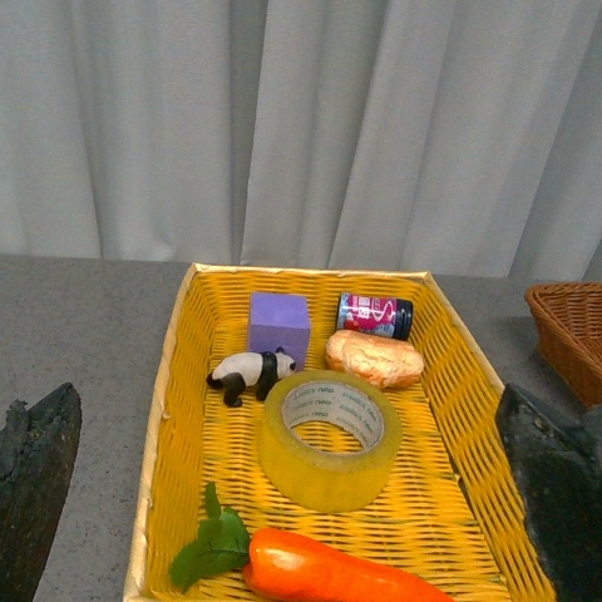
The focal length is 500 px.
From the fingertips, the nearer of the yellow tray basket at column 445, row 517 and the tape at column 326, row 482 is the tape.
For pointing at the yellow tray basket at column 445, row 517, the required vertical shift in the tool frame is down.
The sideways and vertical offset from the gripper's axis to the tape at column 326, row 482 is 2.2 inches to the right and 9.0 inches down.
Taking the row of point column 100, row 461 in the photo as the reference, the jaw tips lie above it.
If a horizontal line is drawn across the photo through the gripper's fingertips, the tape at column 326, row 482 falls below it.
